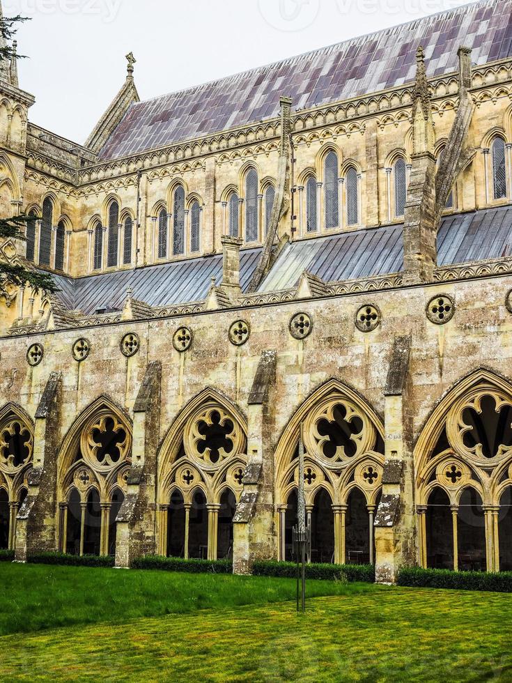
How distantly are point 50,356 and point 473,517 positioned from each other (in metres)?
14.8

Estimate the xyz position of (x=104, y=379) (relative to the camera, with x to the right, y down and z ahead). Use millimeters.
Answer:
(-4882, 1226, 29625)

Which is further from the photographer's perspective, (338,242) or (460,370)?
(338,242)

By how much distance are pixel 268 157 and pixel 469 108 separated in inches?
347

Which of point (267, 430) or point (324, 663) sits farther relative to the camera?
point (267, 430)

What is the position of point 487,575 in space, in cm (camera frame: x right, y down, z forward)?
(518, 522, 2048)

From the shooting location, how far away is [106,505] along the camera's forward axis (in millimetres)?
29219

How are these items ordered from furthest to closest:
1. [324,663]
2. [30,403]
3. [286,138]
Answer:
[286,138]
[30,403]
[324,663]

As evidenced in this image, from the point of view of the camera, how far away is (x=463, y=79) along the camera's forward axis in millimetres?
32875

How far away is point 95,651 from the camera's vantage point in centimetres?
1152

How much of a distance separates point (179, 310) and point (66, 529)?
8.24m

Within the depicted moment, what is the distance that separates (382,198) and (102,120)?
18.4m

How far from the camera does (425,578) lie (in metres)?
21.2

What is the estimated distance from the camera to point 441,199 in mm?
30719

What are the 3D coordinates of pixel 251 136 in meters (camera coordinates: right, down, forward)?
(-0.18, -8.62, 38.69)

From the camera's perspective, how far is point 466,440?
86.2 ft

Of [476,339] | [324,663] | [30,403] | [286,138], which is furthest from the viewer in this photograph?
[286,138]

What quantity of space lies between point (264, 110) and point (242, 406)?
730 inches

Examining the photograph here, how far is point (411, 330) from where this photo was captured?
2392 cm

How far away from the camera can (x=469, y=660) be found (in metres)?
10.9

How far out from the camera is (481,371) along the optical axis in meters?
22.6

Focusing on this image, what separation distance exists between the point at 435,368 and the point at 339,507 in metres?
4.53

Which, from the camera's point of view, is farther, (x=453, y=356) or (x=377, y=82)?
(x=377, y=82)
